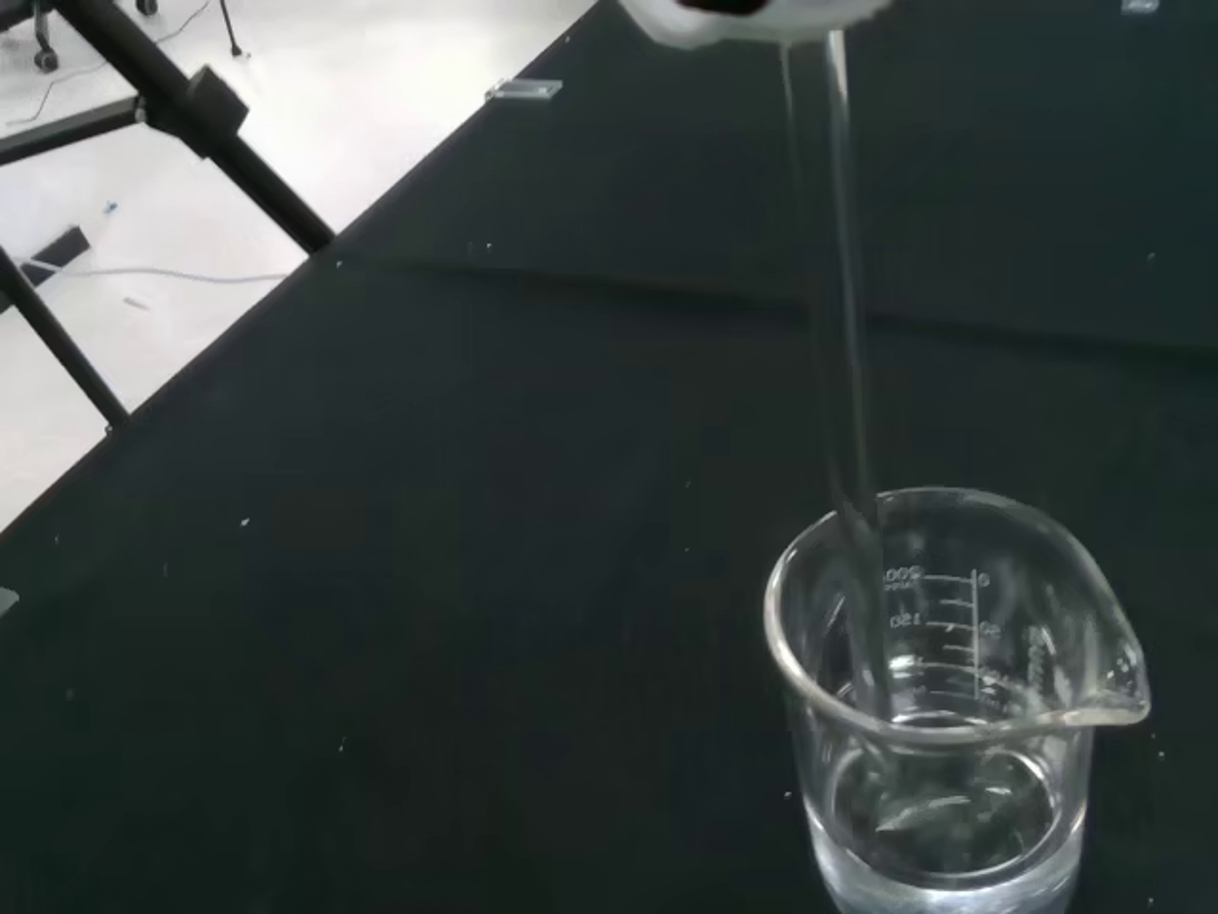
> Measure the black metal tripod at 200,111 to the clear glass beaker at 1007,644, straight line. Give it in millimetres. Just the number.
481
